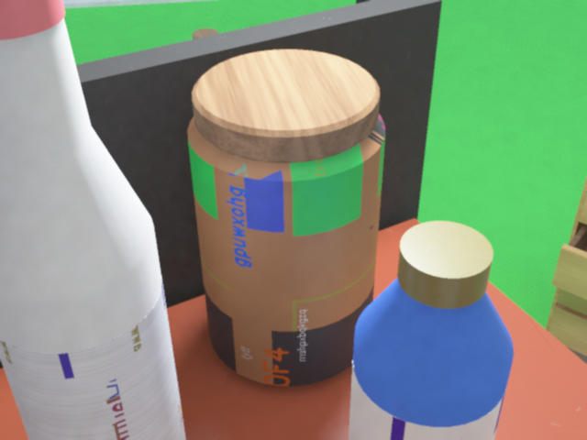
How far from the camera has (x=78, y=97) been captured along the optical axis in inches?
8.43

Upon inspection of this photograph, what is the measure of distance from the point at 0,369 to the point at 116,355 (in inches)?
6.70

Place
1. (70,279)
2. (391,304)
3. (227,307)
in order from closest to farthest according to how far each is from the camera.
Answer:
(70,279)
(391,304)
(227,307)

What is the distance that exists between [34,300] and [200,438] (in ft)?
0.498

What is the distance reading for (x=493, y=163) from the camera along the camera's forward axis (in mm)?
1839

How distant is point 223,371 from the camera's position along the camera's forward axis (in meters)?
0.382

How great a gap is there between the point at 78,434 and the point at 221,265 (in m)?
0.102

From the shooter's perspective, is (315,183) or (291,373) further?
(291,373)

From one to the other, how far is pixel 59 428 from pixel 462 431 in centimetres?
14.0

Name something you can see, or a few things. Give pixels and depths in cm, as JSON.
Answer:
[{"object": "bottle", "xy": [432, 344], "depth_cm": 24.3}]

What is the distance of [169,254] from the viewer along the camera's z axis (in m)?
0.415

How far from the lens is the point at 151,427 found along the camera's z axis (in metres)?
0.276

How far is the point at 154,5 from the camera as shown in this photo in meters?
2.743

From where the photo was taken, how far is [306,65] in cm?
33.3

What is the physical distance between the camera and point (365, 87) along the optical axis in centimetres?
31.5

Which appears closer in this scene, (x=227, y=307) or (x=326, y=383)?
(x=227, y=307)

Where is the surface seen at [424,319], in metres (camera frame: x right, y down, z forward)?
(0.043, 0.033, 0.243)

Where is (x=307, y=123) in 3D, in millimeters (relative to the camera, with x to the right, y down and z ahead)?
(6, -38, 291)
